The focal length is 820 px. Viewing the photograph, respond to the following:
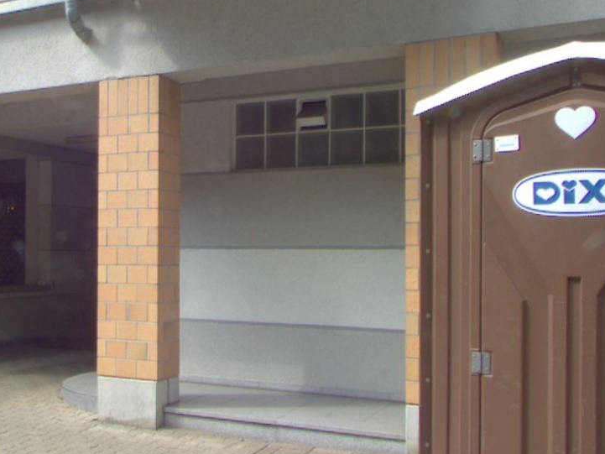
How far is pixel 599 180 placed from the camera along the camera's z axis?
3.19 meters

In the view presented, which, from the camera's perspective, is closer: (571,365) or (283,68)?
(571,365)

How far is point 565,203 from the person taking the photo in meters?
3.23

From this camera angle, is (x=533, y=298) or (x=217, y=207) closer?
(x=533, y=298)

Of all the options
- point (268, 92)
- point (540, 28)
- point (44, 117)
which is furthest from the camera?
point (44, 117)

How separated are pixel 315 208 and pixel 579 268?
14.6 ft

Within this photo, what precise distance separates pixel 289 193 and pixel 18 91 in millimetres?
2639

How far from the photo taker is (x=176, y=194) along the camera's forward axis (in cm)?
692

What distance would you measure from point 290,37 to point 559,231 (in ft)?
11.5

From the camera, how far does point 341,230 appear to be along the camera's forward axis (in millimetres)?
7502

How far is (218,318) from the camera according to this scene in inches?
311

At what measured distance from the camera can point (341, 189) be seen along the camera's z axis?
24.6 ft

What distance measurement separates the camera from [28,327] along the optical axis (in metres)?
11.8

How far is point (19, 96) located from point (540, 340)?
222 inches

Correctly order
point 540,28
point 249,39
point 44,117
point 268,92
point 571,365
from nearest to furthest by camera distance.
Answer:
1. point 571,365
2. point 540,28
3. point 249,39
4. point 268,92
5. point 44,117

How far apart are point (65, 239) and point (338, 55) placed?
776 centimetres

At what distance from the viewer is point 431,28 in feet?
19.5

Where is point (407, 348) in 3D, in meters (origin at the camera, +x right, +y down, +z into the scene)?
(0.85, 0.99, 7.27)

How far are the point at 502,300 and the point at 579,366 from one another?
344 millimetres

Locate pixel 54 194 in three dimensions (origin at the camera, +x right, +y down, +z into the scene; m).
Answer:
(-3.89, -0.50, 12.51)

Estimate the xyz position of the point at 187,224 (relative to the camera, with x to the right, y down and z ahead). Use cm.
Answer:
(-113, -3, 798)

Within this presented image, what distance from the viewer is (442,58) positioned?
5.90m

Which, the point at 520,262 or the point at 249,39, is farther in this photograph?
the point at 249,39
